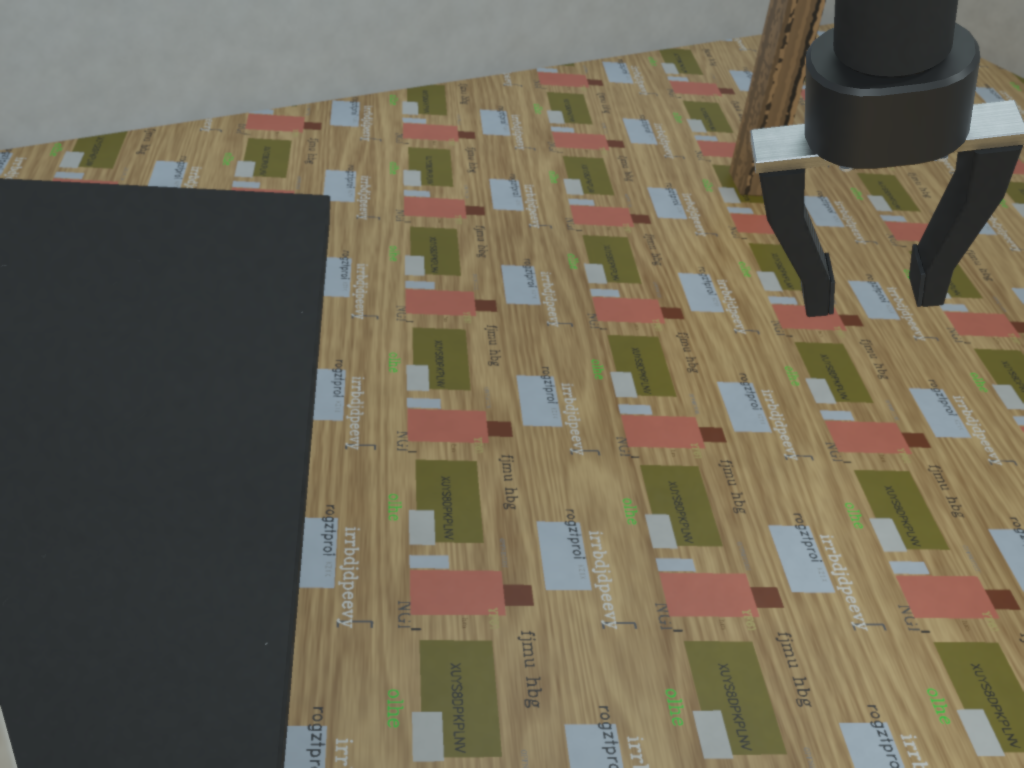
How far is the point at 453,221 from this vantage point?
2356 millimetres

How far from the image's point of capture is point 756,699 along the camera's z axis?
147.8 centimetres

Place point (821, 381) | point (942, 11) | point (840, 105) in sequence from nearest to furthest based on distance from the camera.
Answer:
1. point (942, 11)
2. point (840, 105)
3. point (821, 381)

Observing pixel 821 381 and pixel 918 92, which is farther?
pixel 821 381

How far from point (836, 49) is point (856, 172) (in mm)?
2449

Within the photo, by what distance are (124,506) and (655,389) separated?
4.567 feet

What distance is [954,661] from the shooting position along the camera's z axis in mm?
1562

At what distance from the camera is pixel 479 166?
8.392 feet

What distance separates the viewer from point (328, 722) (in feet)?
4.544

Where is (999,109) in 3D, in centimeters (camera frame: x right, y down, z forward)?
(18.4, -10.4, 43.9)

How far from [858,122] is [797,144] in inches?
1.39

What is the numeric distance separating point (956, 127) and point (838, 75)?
0.047 meters

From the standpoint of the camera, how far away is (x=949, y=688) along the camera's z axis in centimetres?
152.4

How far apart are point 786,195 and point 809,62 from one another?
0.175 ft

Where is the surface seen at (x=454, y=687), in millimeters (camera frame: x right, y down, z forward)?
(-71, 377, 1444)

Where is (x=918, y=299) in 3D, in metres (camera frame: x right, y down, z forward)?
(0.173, -0.036, 0.494)

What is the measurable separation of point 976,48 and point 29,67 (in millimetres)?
2291

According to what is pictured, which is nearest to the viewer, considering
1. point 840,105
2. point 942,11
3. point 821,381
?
point 942,11

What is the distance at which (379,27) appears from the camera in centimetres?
271.0

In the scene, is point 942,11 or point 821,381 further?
point 821,381

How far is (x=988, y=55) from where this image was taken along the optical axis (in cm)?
341.6

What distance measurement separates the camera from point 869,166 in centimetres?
42.6
